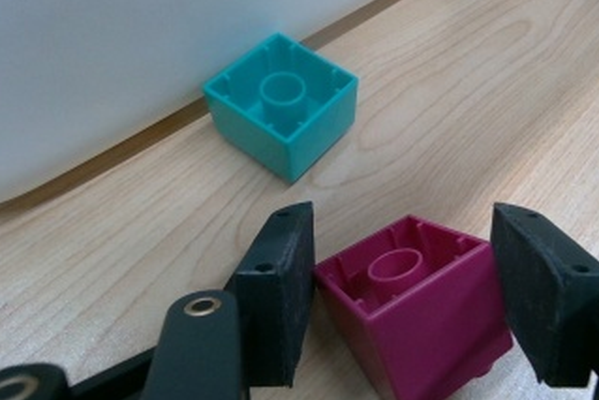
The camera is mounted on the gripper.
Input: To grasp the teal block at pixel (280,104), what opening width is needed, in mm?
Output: 36 mm wide.
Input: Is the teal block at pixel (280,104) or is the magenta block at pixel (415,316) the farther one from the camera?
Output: The teal block.
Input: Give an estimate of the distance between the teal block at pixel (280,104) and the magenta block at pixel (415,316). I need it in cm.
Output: Estimated: 7.2 cm.
